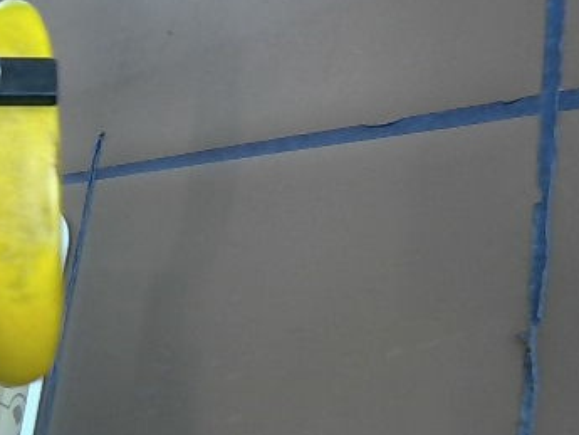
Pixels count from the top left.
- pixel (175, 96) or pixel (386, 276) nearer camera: pixel (386, 276)
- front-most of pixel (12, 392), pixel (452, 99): pixel (452, 99)
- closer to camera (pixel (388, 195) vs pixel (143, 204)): pixel (388, 195)
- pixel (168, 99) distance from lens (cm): 59.0
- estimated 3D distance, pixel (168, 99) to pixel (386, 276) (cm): 26.2
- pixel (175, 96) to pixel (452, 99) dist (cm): 25.1
